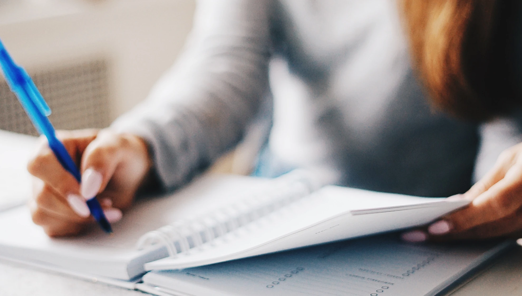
(1) Does the white metal spiral binding at pixel 230,215 surpass 36 mm in width? Yes or no?
Solution: No.
(2) Estimate depth: the white metal spiral binding at pixel 230,215.
Solution: About 481 mm.
